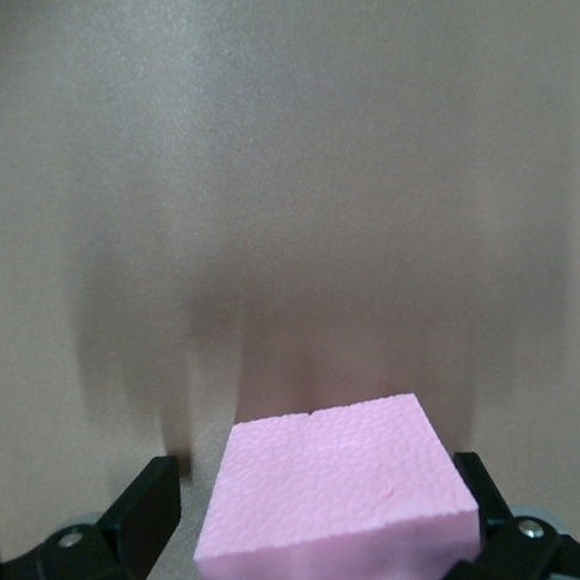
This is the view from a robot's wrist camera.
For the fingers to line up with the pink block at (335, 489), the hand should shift 0.7 cm right.
